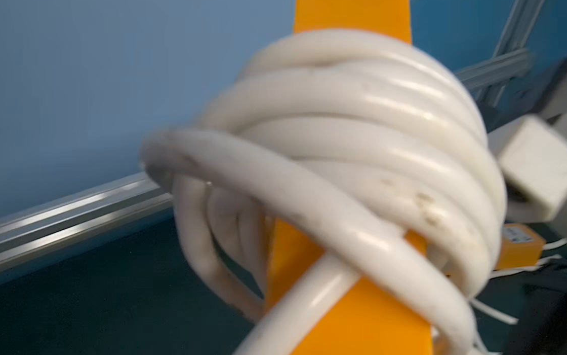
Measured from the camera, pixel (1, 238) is 32 cm away.
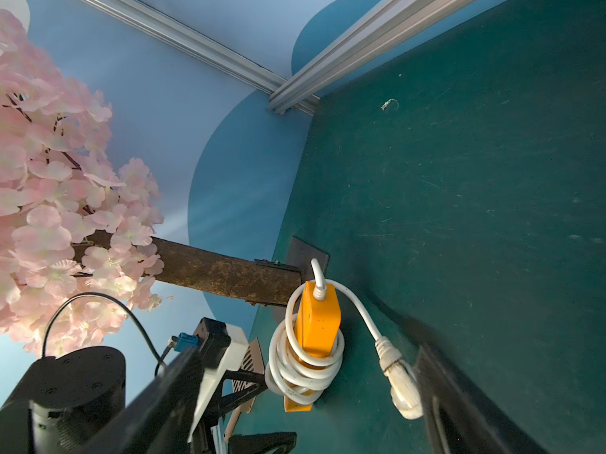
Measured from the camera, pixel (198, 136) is 56 cm away.
